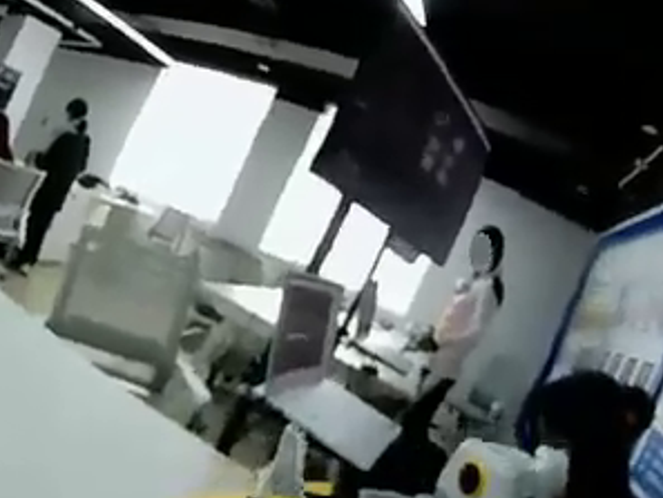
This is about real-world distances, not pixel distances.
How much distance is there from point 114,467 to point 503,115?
374.5 centimetres

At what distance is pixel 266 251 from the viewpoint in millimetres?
4866

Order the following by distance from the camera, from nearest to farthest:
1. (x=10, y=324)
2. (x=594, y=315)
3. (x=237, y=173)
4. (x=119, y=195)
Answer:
(x=10, y=324), (x=594, y=315), (x=119, y=195), (x=237, y=173)

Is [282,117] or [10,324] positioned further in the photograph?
[282,117]

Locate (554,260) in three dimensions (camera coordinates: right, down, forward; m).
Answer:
(2.205, 0.084, 4.279)

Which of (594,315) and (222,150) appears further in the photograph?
(222,150)

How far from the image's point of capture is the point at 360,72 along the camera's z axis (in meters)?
0.726

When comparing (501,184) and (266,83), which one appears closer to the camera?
(501,184)

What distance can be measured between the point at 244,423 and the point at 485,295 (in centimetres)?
187.4

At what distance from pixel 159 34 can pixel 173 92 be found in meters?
0.816

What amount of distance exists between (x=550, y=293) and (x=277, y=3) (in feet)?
11.704

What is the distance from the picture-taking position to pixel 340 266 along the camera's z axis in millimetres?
4435

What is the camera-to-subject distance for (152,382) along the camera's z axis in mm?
1477

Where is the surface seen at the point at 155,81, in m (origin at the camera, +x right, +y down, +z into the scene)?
(-2.083, -2.079, 5.226)

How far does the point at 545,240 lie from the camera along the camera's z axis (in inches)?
171.06

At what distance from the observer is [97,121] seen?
17.137ft

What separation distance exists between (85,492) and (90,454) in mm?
93

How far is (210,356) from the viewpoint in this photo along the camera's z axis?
2211mm

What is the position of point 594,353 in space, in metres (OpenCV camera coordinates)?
(1.887, 0.695, 2.910)

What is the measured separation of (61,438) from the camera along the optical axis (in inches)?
22.18

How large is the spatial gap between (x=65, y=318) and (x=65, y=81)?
5427mm

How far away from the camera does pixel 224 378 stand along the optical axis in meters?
2.264

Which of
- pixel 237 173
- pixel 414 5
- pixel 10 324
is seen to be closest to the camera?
pixel 10 324
